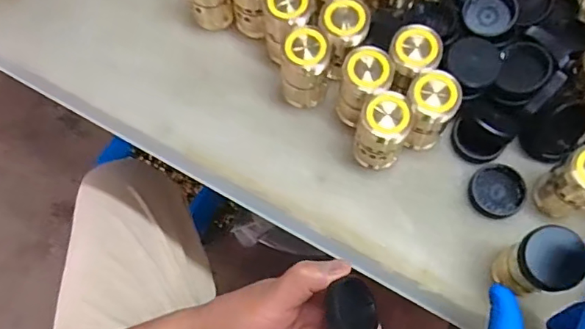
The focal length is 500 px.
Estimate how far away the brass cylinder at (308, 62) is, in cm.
40.8
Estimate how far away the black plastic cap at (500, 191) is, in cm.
40.9
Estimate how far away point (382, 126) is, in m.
0.375
